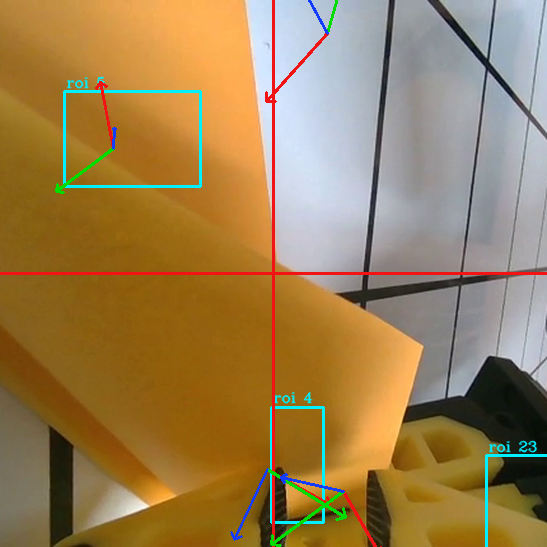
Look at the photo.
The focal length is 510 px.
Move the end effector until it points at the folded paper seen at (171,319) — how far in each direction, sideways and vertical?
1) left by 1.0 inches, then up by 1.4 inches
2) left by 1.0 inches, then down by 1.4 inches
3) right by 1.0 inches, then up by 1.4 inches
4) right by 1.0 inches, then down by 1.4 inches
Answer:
1
